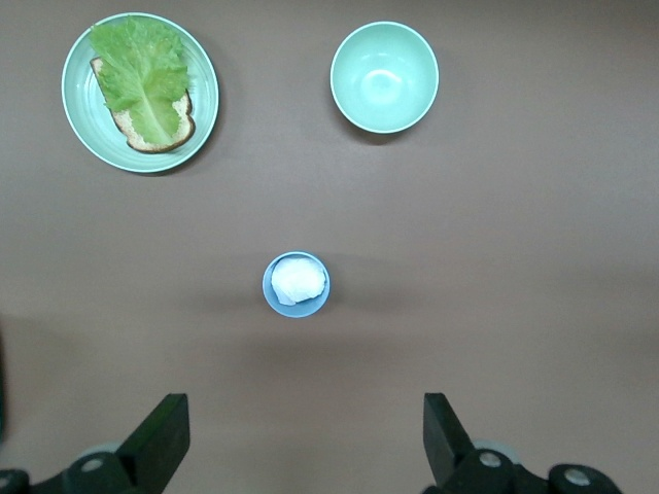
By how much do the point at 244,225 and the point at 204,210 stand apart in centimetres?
6.0

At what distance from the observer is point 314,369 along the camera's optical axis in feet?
1.931

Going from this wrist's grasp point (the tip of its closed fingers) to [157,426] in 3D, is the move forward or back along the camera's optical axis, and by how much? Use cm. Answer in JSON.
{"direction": "back", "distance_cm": 4.0}

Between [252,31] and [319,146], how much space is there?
176mm

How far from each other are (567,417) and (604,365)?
9.7 centimetres

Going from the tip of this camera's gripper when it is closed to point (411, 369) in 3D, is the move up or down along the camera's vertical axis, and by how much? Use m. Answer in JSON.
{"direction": "down", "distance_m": 0.114}

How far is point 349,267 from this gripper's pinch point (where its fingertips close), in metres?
0.412

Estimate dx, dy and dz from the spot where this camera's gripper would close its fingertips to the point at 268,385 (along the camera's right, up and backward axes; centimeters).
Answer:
(-8.5, -13.6, -42.5)

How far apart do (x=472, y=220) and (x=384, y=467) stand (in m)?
0.398

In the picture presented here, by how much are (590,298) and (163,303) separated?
628 millimetres

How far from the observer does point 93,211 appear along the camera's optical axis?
0.552 metres

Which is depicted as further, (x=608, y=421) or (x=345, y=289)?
(x=608, y=421)

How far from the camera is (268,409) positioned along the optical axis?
59.3 cm

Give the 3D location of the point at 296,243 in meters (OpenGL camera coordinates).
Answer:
(-0.052, 0.012, -0.567)

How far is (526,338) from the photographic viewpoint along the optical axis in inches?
23.38

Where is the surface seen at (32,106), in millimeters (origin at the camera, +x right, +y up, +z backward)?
(-405, 196, -533)

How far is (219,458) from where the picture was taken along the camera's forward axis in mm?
600

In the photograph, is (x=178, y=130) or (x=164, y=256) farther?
(x=164, y=256)

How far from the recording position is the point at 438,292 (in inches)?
22.90

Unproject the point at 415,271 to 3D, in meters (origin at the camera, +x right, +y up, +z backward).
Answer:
(0.119, -0.028, -0.577)

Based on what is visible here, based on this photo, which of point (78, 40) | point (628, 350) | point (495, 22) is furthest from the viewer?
point (628, 350)

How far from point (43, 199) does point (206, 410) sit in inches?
14.83

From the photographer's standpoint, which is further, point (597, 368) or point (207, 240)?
point (597, 368)

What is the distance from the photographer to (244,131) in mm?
547

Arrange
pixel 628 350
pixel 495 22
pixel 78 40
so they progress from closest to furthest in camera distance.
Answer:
pixel 78 40
pixel 495 22
pixel 628 350

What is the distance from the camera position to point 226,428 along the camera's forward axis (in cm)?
59.4

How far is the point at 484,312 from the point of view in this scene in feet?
1.927
